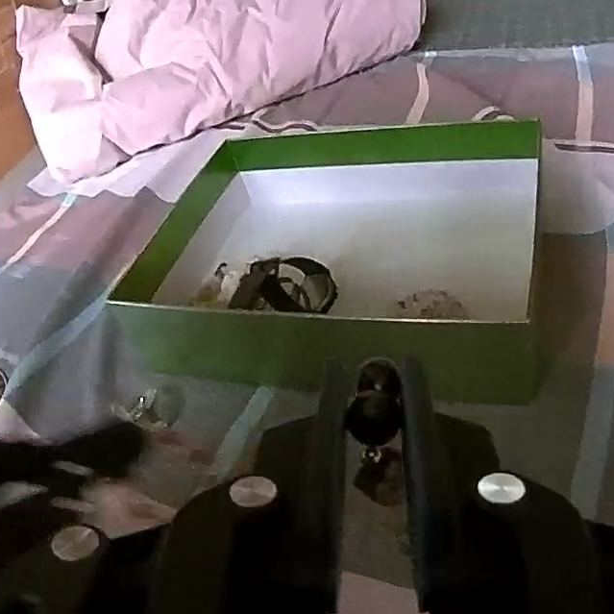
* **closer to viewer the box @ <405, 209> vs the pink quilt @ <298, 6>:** box
